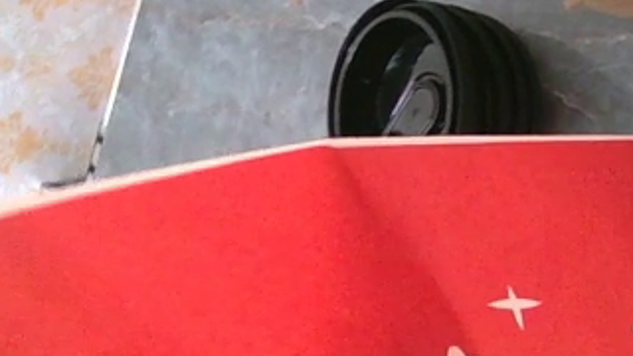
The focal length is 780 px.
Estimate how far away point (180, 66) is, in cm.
53.7
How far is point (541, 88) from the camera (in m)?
0.34
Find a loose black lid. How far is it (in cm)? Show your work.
Location: (434, 66)
Opposite edges: (333, 68), (533, 63)
Size in the image = sqrt((533 - 333)**2 + (68 - 63)**2) = 200 px
Real size ~ 8.8 cm
Depth = focal length * real size / size in the image = 780 * 8.8 / 200 = 34.3 cm
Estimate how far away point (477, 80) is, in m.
0.30
